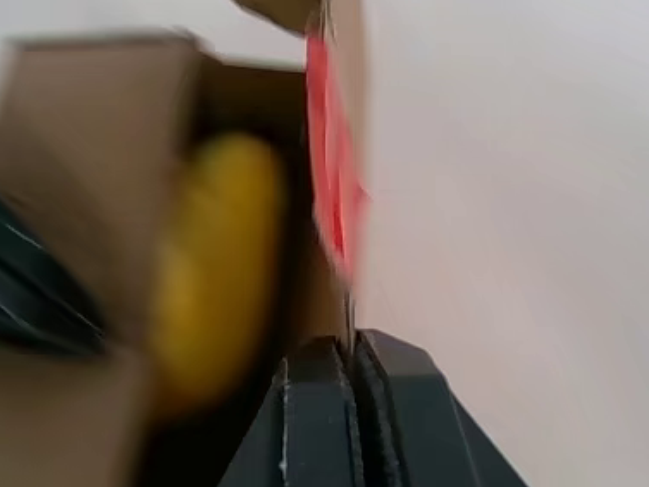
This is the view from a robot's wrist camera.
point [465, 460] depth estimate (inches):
2.5
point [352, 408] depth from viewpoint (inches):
2.8
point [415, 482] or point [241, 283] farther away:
point [241, 283]
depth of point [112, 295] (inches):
6.3
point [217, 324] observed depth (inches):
6.5
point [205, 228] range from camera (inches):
6.7
